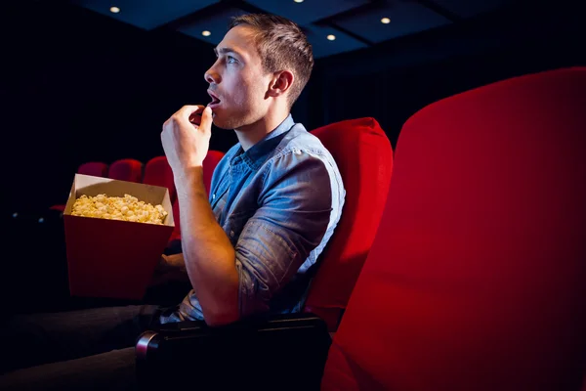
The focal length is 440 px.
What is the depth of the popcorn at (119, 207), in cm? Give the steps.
Edge pixels: (73, 203), (167, 213)
True size ~ 23.6 cm
Size in the image = sqrt((167 - 73)**2 + (213 - 203)**2) = 95 px
Depth = focal length * true size / size in the image = 440 * 23.6 / 95 = 109.3 cm
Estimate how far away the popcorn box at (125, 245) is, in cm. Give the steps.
Edge pixels: (118, 180), (118, 298)
True size ~ 26.7 cm
Size in the image = 298 - 180 = 118 px
Depth = focal length * true size / size in the image = 440 * 26.7 / 118 = 99.6 cm
